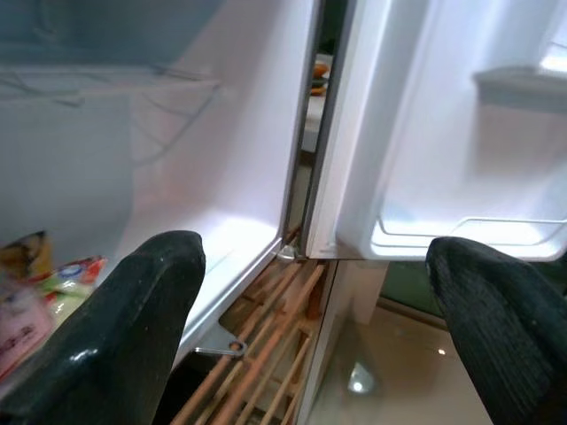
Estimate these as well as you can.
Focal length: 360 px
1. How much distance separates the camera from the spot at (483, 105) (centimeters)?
approximately 42.4 cm
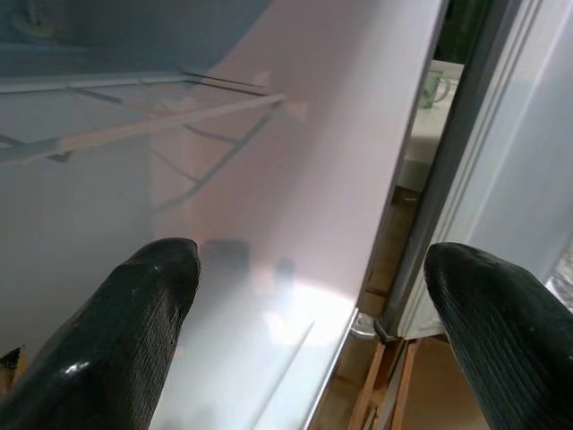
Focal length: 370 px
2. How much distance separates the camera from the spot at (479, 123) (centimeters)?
approximately 26.3 cm
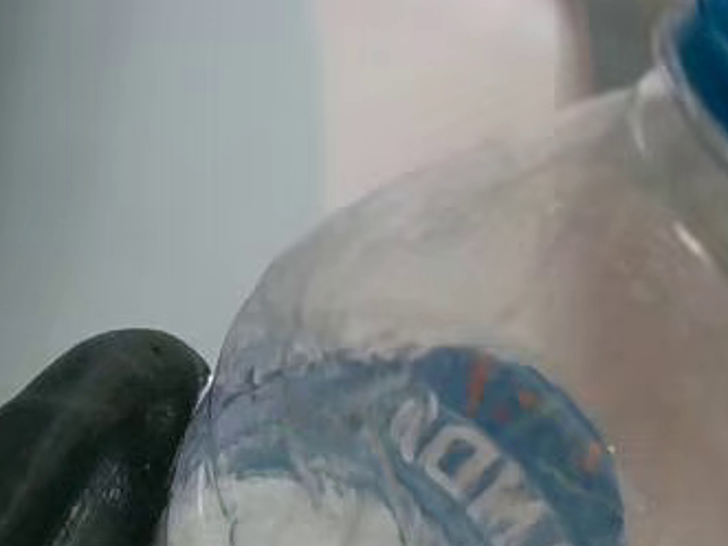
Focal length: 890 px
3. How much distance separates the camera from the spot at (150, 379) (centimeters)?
approximately 8.4 cm
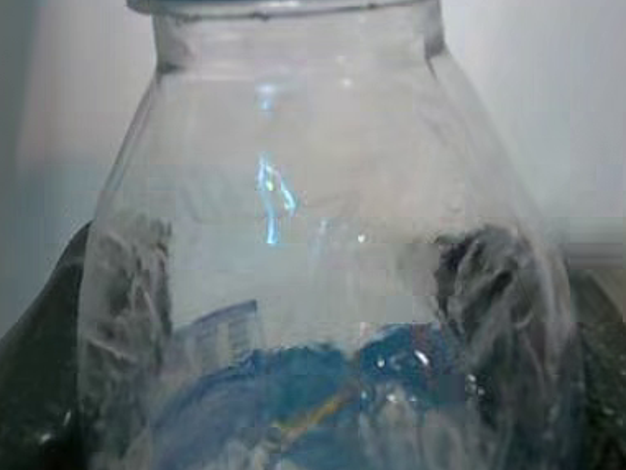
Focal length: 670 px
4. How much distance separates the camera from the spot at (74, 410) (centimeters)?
approximately 6.2 cm
